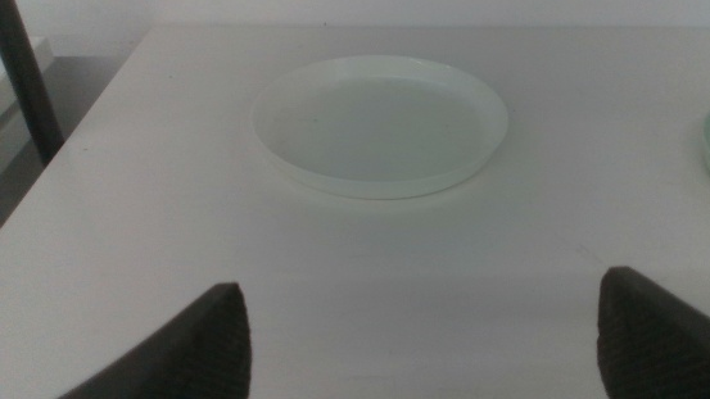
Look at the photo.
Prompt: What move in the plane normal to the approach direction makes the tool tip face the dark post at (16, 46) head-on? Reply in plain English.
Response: Correction is 249 mm to the left and 13 mm up.

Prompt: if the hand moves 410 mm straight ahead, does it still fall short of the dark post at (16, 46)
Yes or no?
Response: No

